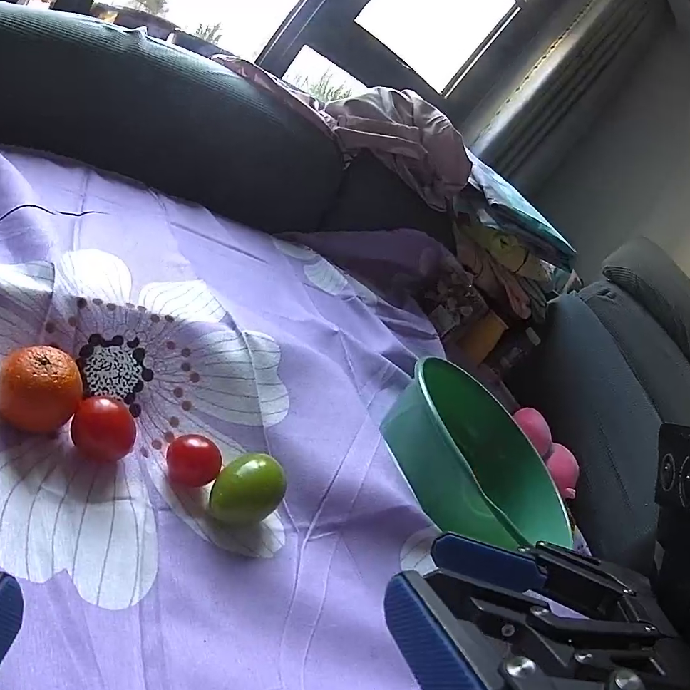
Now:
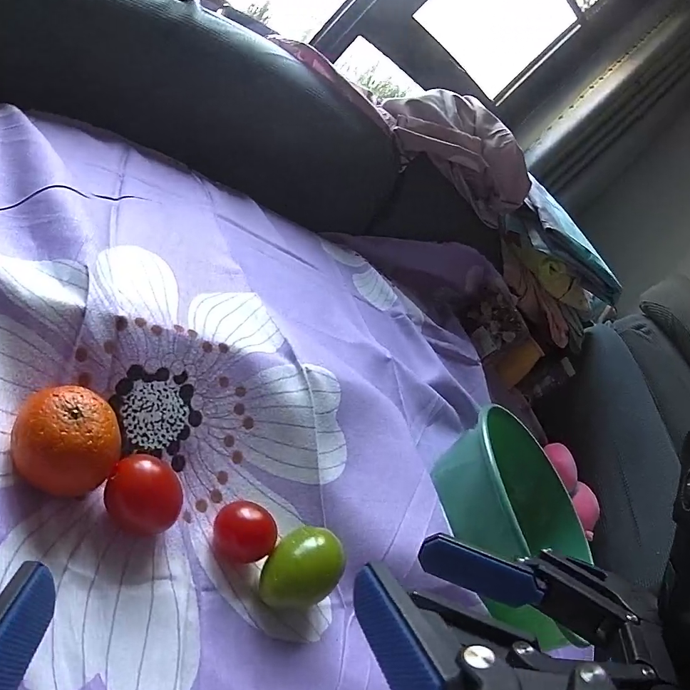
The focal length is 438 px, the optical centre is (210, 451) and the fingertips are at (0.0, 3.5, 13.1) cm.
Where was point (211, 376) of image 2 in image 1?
[159, 341]
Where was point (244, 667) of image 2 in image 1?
[199, 574]
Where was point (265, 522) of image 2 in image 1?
[210, 449]
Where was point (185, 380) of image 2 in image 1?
[137, 344]
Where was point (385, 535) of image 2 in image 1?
[330, 467]
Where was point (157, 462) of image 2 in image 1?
[114, 401]
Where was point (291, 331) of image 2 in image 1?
[234, 308]
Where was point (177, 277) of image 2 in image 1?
[131, 271]
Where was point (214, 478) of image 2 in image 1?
[167, 422]
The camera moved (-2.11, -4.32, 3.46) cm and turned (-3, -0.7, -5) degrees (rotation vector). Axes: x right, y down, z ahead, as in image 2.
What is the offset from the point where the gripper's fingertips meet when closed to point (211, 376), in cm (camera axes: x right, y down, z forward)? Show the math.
Match in image 1: (159, 341)
Lens distortion: small
Corrected for the turn = (159, 341) rotated by (3, 0.7, 5) degrees = (175, 313)
Disparity in y = 313 - 376 = -63 px
Pixels from centre = 313 - 451 = -138 px
Depth = (focal length * move down - pixels from centre * move ahead) / disparity = (438 * (-4.32) - (-138) * 3.46) / (-63) = (-1892.16 - (-477.48)) / (-63) = -1414.68 / (-63) = 22.5 cm
Right of the camera = (x - centre x) * depth / focal length = (211 - 210) * 22.5 / 438 = 0.1 cm
Down from the camera = (y - centre y) * depth / focal length = (376 - 451) * 22.5 / 438 = -3.9 cm
From the fingertips = (right, down, depth) - fingertips = (0.1, -3.9, 22.5) - (0.0, 3.5, 13.1) = (0.1, -7.4, 9.4) cm
Between the fingers? no
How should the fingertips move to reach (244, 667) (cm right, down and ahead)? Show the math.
Match in image 1: (199, 574)
Lens distortion: too large to triangulate
Depth by eye ~ 16.4 cm
Right of the camera ~ 1.4 cm
Down from the camera ~ 8.9 cm
From the fingertips = (right, down, depth) - fingertips = (1.4, 8.9, 16.4) - (0.0, 3.5, 13.1) = (1.4, 5.4, 3.3) cm
Between the fingers? no
